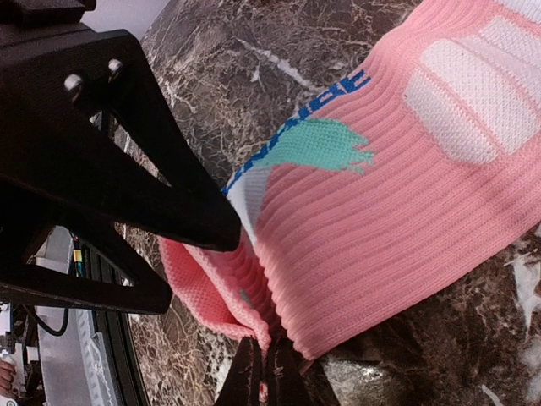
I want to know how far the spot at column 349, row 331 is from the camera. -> 7.5 centimeters.
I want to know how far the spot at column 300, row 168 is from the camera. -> 9.8 centimeters.
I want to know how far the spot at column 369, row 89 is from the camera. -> 9.5 centimeters.
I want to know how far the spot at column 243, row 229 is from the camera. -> 10.5 centimeters.
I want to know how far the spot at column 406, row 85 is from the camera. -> 8.2 centimeters.
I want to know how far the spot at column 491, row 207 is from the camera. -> 6.1 centimeters.
